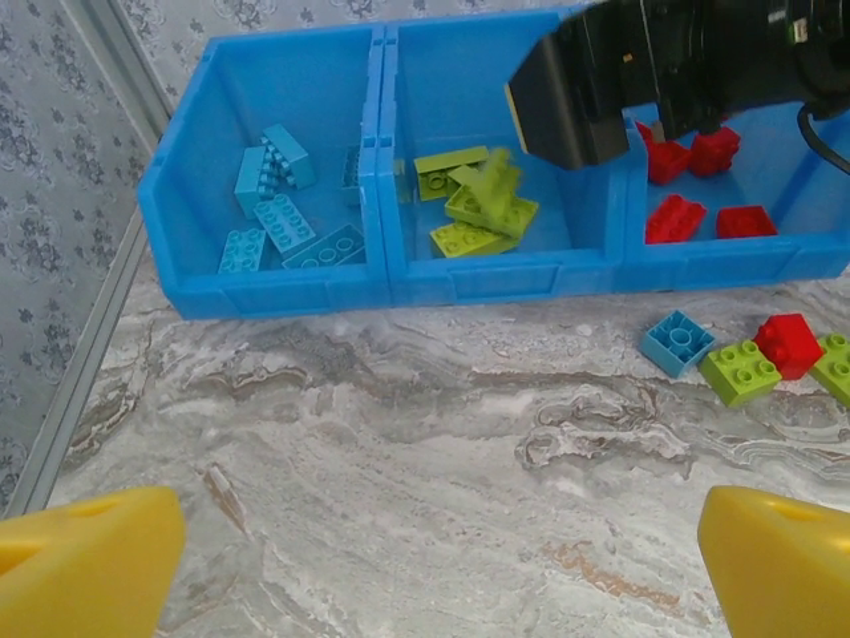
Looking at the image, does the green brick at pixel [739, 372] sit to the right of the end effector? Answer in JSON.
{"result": true}
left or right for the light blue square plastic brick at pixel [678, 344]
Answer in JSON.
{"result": "right"}
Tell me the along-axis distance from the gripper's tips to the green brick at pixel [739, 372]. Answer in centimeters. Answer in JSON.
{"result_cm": 20.5}
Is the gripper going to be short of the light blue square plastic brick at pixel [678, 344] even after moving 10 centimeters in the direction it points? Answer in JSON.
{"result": true}
